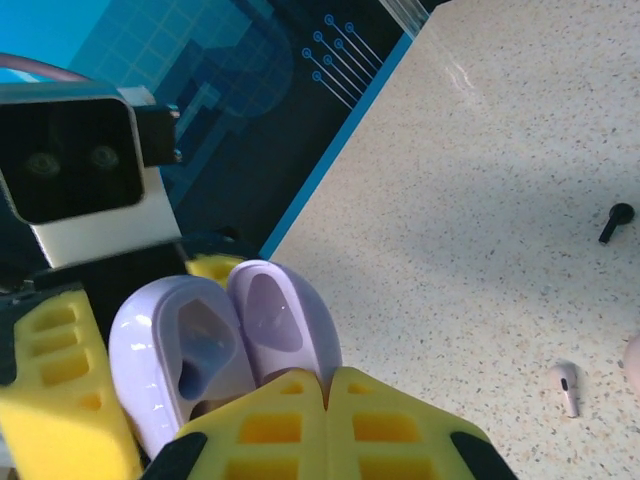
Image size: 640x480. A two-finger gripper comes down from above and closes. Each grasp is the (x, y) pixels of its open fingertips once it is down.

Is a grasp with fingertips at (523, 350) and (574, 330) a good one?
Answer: No

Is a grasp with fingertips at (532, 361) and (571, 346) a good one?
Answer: No

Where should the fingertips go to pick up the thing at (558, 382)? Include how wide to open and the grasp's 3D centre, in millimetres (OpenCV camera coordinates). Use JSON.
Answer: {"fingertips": [[541, 398], [599, 380]], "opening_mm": 37, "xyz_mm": [165, 97, 257]}

